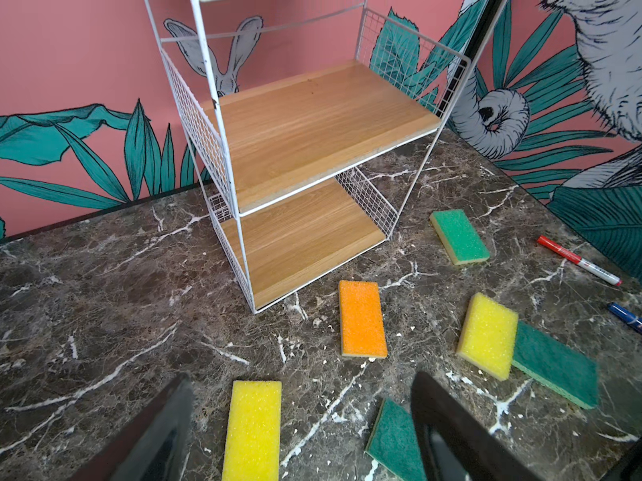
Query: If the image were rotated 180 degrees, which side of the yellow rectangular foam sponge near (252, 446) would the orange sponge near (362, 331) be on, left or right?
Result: left
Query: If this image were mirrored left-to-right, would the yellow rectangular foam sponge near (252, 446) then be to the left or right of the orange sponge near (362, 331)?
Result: right
